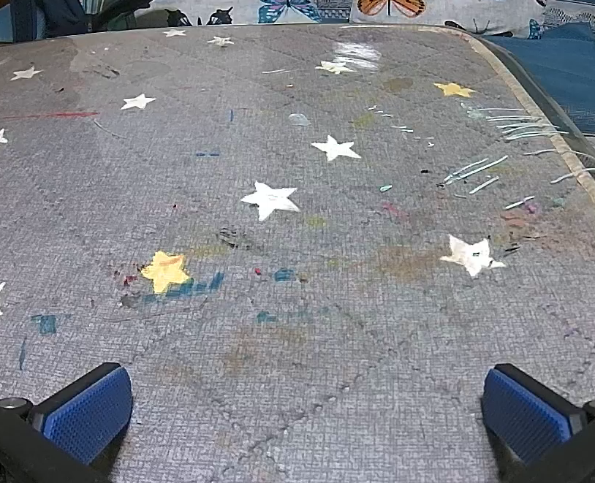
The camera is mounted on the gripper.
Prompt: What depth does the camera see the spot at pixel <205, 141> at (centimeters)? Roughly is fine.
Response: approximately 27 centimeters

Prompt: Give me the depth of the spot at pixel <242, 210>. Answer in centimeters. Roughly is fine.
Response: approximately 22 centimeters

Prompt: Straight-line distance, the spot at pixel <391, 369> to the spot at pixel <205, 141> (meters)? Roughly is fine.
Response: approximately 0.16 meters

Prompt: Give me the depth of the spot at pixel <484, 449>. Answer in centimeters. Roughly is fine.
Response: approximately 13 centimeters

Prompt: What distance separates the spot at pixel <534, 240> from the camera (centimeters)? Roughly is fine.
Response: approximately 20 centimeters

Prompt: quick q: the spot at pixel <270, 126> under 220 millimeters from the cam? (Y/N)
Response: N

